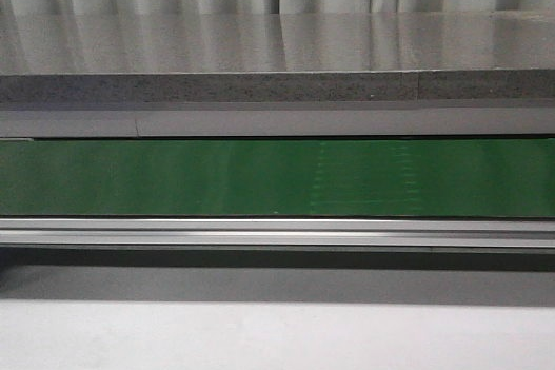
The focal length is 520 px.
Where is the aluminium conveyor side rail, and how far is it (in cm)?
(265, 233), 36.7 cm
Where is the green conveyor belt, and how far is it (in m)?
(538, 178), 0.404 m
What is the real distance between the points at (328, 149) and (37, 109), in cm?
45.9
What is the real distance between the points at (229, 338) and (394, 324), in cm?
11.2
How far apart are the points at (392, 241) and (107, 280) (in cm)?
22.6
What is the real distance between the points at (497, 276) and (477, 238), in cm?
6.3
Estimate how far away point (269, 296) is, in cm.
38.6
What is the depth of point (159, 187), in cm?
40.1
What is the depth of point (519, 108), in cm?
67.3
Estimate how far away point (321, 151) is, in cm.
46.8
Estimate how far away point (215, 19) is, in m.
1.250
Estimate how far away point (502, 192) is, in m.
0.383
